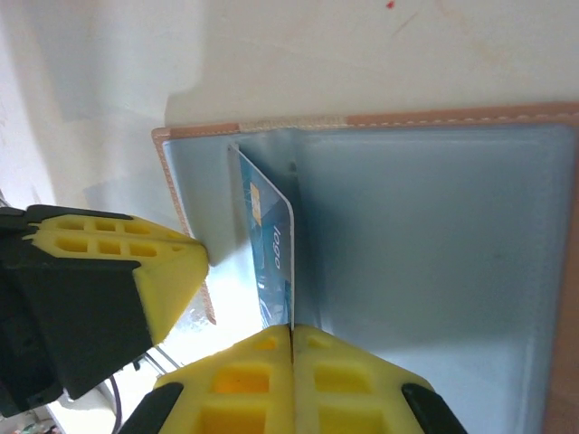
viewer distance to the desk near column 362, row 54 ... 8.4 centimetres
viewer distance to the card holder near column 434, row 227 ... 8.8 centimetres
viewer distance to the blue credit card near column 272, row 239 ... 11.7 centimetres
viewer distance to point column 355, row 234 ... 10.5 centimetres
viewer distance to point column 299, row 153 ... 10.6 centimetres
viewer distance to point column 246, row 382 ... 7.2 centimetres
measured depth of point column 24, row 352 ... 11.8 centimetres
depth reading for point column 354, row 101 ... 9.0 centimetres
